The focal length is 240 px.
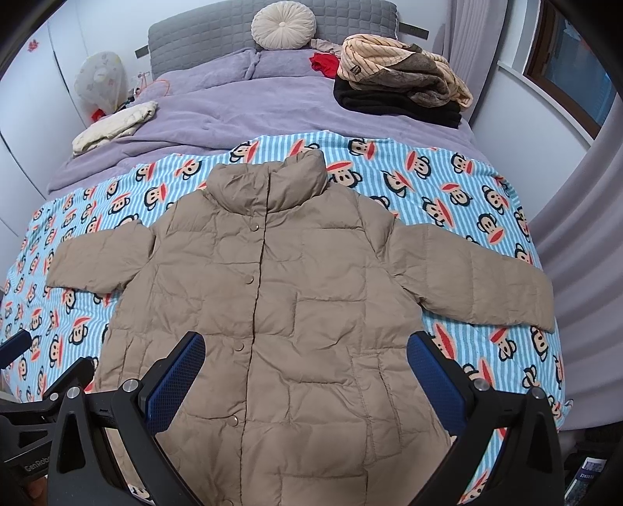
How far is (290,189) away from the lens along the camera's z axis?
1.332ft

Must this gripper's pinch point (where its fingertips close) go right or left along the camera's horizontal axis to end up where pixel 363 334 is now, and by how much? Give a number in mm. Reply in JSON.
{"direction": "right", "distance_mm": 78}

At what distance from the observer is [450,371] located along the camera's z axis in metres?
0.07

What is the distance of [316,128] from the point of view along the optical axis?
22.78 inches

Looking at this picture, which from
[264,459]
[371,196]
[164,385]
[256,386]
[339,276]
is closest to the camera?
[164,385]

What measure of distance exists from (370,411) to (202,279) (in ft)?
1.02

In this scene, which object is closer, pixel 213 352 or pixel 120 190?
pixel 213 352

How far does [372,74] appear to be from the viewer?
52.9cm

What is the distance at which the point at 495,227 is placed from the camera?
429 millimetres

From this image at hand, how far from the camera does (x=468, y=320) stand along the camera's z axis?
0.33 metres

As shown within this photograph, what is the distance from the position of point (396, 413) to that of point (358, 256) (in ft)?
0.79

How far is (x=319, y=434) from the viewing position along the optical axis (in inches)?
9.34

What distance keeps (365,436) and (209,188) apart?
1.586 ft

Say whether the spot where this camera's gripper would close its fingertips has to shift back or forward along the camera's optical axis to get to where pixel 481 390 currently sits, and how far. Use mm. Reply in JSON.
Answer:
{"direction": "back", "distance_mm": 70}

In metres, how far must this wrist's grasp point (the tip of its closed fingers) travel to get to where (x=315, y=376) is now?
0.19

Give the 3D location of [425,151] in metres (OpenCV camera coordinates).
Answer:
(0.321, -0.307, 0.532)

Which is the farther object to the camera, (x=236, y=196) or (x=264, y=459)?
(x=236, y=196)

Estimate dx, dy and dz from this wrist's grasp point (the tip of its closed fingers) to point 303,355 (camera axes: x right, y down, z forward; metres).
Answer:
(-0.004, 0.079, 0.171)

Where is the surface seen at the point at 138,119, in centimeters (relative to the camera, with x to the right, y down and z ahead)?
(-65.6, -58.0, 63.9)

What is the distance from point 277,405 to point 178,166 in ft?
1.94

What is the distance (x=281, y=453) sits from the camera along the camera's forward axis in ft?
0.73

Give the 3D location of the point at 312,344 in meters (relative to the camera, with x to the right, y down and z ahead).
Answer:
(0.009, 0.103, 0.309)

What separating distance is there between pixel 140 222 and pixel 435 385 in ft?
1.84

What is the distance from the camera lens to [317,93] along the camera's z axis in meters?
0.69

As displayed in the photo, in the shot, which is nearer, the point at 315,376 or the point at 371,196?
the point at 315,376

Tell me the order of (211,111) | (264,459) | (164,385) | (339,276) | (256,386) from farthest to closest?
(211,111)
(339,276)
(256,386)
(264,459)
(164,385)

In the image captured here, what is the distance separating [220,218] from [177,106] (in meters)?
0.75
